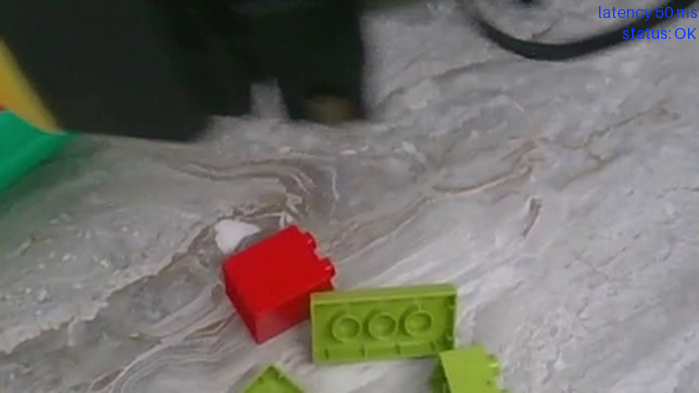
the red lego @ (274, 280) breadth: 4.6 centimetres
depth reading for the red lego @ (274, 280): 34.5 centimetres
